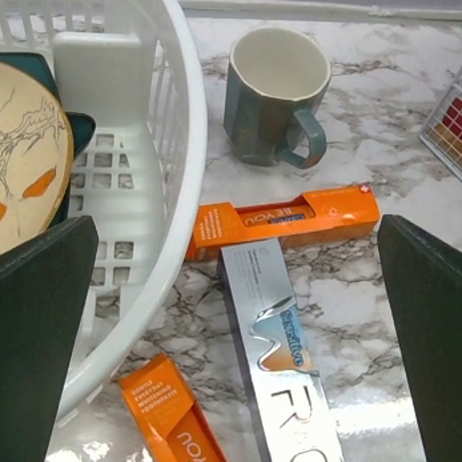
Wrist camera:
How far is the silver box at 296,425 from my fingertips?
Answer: around 0.24 meters
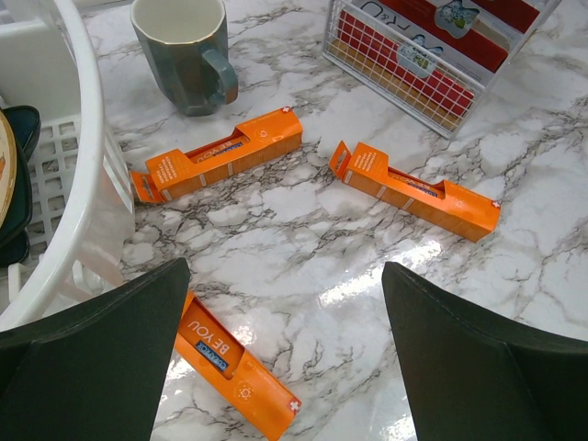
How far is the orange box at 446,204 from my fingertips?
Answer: around 0.26 meters
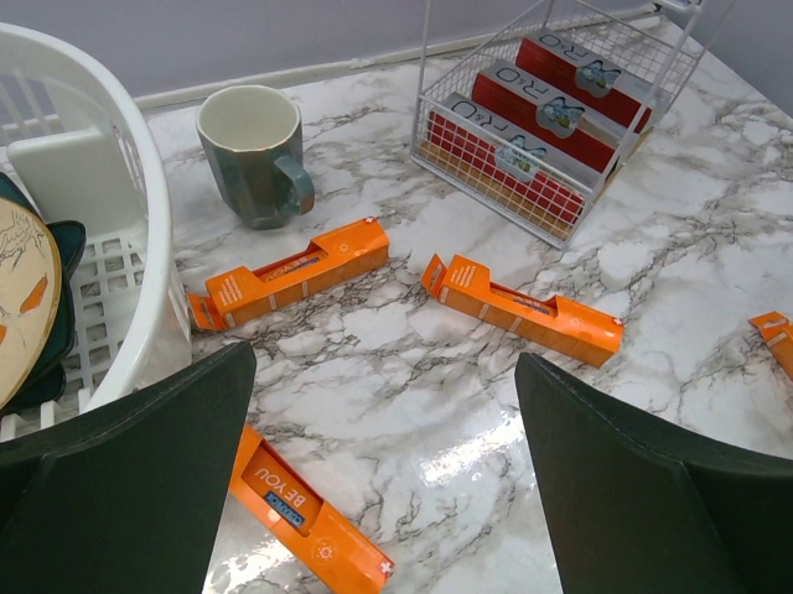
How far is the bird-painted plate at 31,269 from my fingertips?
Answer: around 0.32 meters
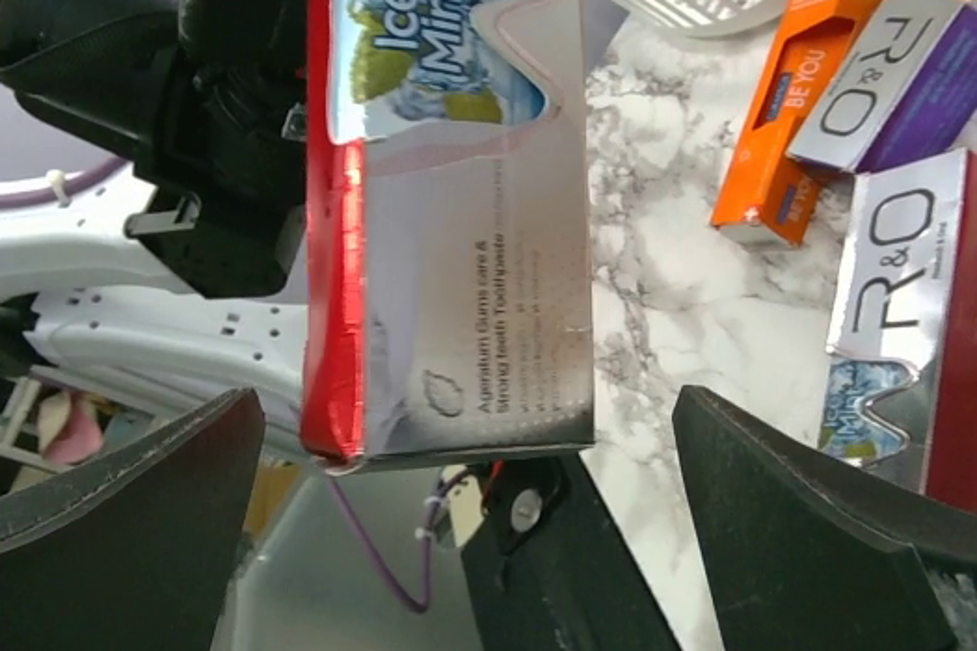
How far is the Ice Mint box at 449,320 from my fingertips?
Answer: around 0.03 meters
